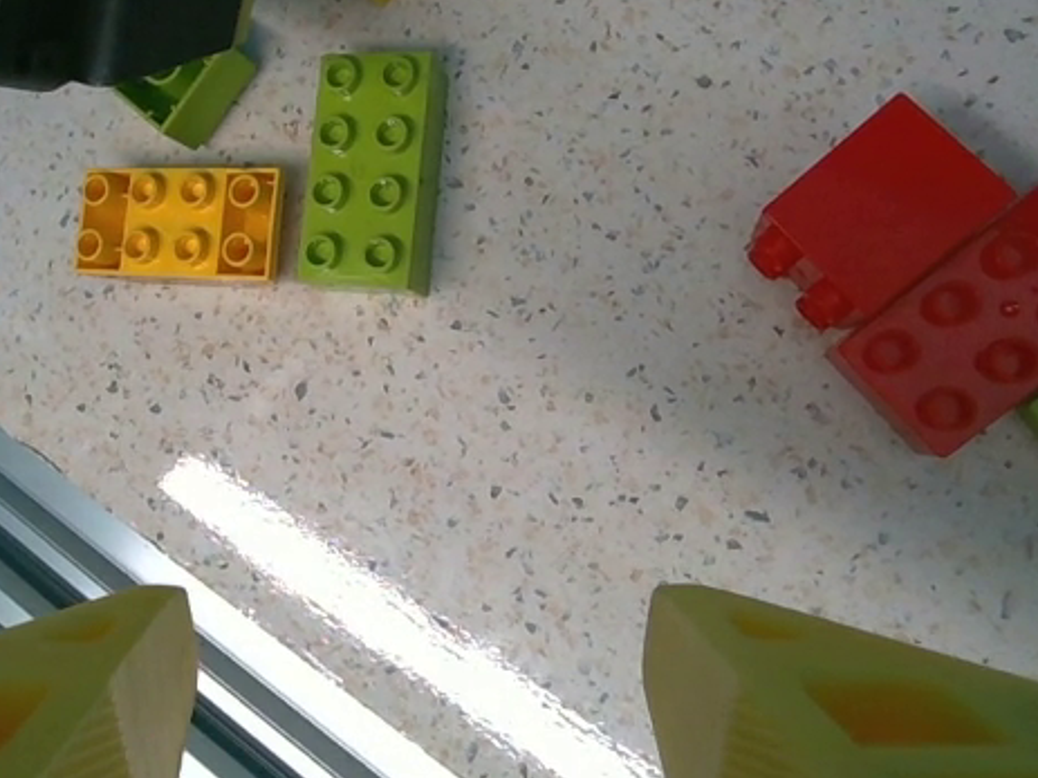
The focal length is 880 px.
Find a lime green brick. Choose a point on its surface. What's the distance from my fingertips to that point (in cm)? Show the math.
Where the fingertips would meet: at (417, 628), depth ≈ 9.3 cm
Lime green brick: at (373, 182), depth ≈ 22.8 cm
Forward = object depth − fingertip depth = 22.8 − 9.3 = 13.5 cm
Right of the fingertips ≈ -0.9 cm
Down from the fingertips ≈ -6.6 cm
Total distance = √(forward² + right² + down²) = √(13.5² + (-0.9)² + (-6.6)²) = 15.1 cm
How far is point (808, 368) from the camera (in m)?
0.21
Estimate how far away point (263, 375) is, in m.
0.26
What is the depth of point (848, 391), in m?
0.21
